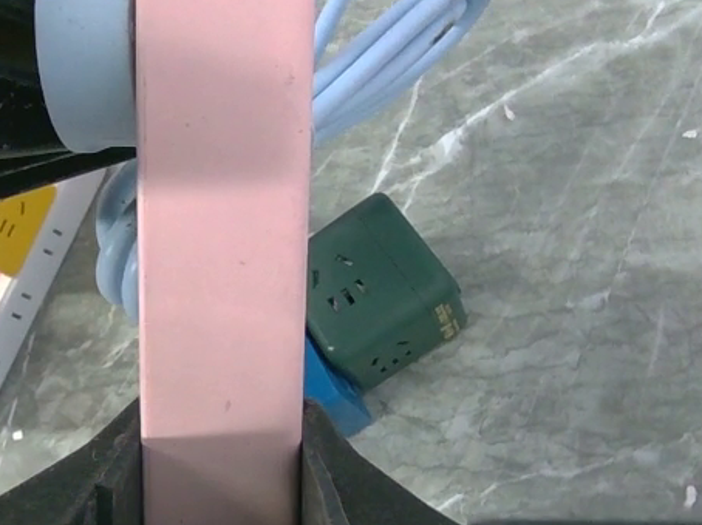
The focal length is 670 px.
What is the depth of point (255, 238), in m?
0.106
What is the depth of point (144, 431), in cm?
11.1
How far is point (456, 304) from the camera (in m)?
0.270
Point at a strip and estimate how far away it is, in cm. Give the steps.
Pixel: (226, 11)
Opposite edges: (141, 328), (302, 328)
Size in pixels = 302 - 141 = 161 px
True size: about 2.6 cm
Depth = focal length * true size / size in pixels = 670 * 2.6 / 161 = 10.8 cm
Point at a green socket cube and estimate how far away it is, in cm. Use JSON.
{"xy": [385, 312], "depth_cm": 26.1}
